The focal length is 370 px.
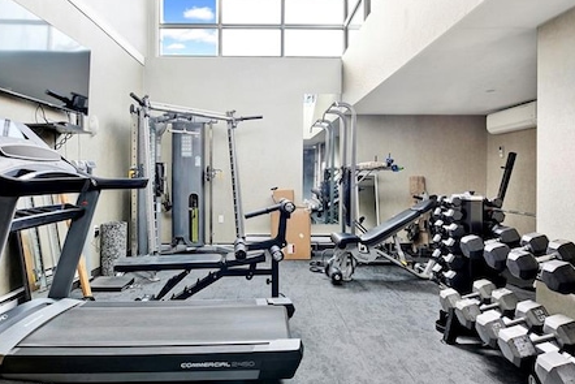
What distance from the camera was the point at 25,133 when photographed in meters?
2.05

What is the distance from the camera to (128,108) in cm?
514

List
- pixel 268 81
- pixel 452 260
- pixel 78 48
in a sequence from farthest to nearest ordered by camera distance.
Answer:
pixel 268 81, pixel 78 48, pixel 452 260

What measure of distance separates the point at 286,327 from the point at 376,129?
451cm

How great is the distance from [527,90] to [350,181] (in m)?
2.38

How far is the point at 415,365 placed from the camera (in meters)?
2.32

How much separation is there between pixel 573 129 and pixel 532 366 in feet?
4.56

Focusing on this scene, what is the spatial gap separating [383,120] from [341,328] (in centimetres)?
402

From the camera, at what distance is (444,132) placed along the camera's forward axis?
6.09m

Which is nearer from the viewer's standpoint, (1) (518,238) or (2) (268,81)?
(1) (518,238)

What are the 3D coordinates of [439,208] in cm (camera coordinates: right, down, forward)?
(141, 15, 348)

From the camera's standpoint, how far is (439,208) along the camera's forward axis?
348 cm

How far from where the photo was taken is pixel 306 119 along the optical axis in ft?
19.4

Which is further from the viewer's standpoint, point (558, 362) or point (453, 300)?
point (453, 300)

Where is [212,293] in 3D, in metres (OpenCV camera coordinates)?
(-0.76, 1.02, 3.72)

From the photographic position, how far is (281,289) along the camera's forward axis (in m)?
3.83

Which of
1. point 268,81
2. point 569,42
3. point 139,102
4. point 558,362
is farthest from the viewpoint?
point 268,81

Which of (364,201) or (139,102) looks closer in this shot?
(139,102)

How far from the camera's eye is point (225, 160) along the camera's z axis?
18.8 ft

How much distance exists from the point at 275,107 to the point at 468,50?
3227mm

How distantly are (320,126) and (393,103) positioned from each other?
119cm

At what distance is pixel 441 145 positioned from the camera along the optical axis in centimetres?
608

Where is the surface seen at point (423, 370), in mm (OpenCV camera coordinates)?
(806, 1057, 2261)
